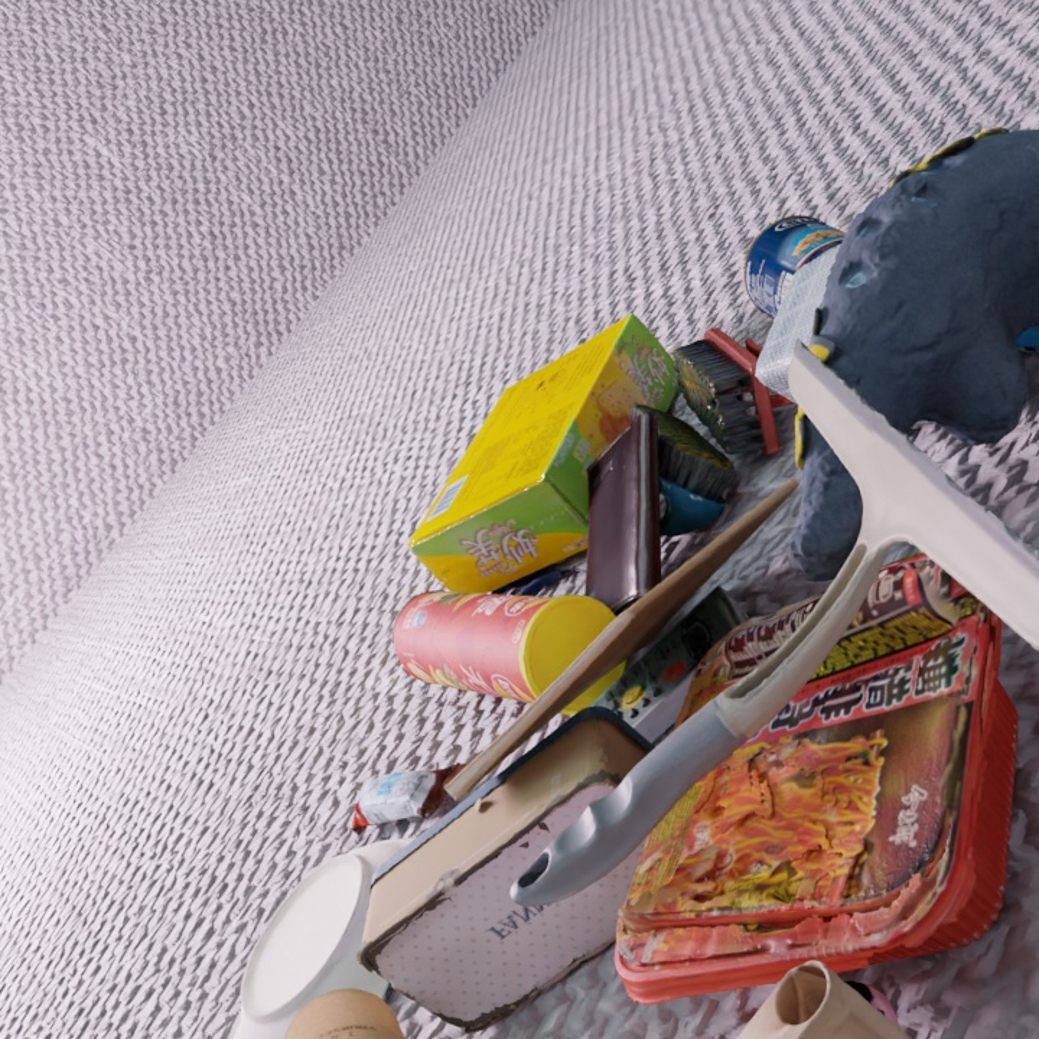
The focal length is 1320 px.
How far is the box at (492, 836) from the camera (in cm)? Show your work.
Edges: (362, 963), (649, 746)
Physical size across the line of sight ≈ 17.6 cm
Apparent size = √((649 − 362)² + (963 − 746)²) = 360 px
Depth = focal length × physical size / apparent size = 1320 × 17.6 / 360 = 64.5 cm
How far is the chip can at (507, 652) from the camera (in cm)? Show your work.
Edges: (396, 658), (624, 664)
Physical size across the line of sight ≈ 15.0 cm
Apparent size = √((624 − 396)² + (664 − 658)²) = 228 px
Depth = focal length × physical size / apparent size = 1320 × 15.0 / 228 = 86.8 cm
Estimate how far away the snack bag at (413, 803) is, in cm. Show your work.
Edges: (359, 791), (461, 768)
Physical size across the line of sight ≈ 7.0 cm
Apparent size = √((461 − 359)² + (791 − 768)²) = 105 px
Depth = focal length × physical size / apparent size = 1320 × 7.0 / 105 = 88.0 cm
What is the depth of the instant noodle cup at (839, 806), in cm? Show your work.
Edges: (987, 610), (640, 1003)
Physical size across the line of sight ≈ 21.1 cm
Apparent size = √((987 − 640)² + (1003 − 610)²) = 524 px
Depth = focal length × physical size / apparent size = 1320 × 21.1 / 524 = 53.2 cm
